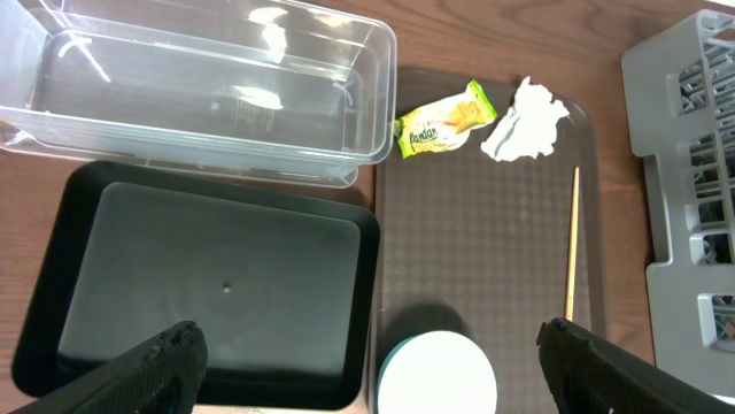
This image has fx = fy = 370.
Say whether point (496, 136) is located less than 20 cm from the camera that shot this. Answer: No.
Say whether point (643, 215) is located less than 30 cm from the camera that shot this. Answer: No.
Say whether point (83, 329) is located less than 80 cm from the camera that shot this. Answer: Yes.
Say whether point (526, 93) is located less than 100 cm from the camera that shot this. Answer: Yes.
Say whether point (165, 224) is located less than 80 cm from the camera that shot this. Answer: Yes.
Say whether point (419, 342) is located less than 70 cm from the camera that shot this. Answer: Yes.
